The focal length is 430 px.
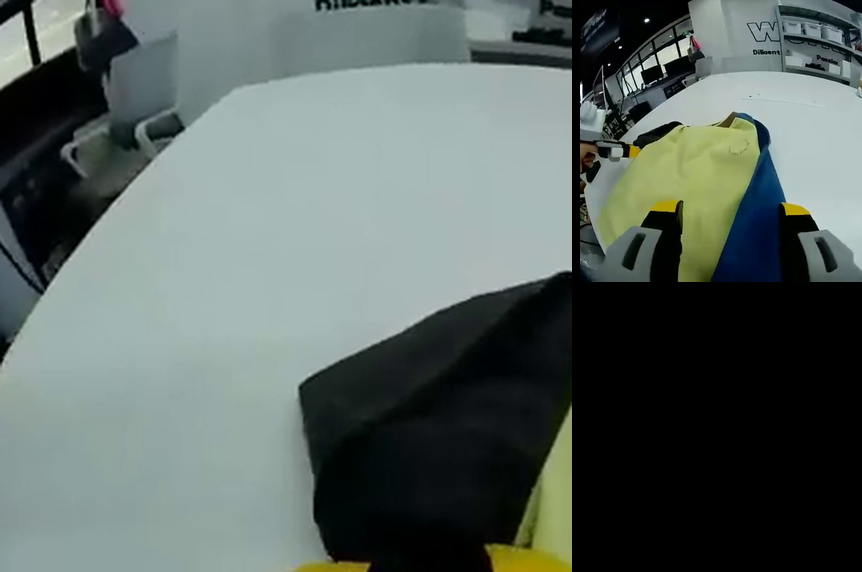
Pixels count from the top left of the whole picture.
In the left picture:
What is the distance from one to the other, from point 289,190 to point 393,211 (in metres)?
0.096

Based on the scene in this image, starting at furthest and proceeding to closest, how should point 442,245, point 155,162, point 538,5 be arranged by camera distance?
point 538,5 > point 155,162 > point 442,245

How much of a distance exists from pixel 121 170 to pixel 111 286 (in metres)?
1.631

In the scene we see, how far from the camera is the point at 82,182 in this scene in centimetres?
180.4

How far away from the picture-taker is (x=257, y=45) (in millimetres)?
2184

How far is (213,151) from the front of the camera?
494mm

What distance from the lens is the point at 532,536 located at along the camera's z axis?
0.091 m

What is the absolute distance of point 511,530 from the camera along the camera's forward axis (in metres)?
0.092

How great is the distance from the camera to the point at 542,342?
13.7cm

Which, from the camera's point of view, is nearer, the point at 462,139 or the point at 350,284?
the point at 350,284

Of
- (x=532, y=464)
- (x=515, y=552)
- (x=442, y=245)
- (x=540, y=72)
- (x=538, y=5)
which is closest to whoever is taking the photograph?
(x=515, y=552)

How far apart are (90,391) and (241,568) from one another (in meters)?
0.132

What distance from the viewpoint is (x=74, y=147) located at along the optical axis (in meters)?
1.791

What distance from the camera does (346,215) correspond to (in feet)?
0.940

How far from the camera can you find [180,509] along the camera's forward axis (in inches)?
5.68

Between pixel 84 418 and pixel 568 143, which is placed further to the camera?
pixel 568 143

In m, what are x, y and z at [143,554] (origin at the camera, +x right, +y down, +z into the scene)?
(-0.060, 0.093, 0.133)

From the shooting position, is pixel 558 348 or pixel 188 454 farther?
pixel 188 454

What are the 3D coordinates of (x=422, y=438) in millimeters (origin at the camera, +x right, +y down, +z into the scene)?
(39, 44, 115)

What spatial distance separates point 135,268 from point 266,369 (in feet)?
0.531

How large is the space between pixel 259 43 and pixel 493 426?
2.512 meters

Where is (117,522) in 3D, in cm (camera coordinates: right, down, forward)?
(-7.4, 8.7, 14.6)

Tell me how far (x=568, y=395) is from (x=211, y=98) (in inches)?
99.85
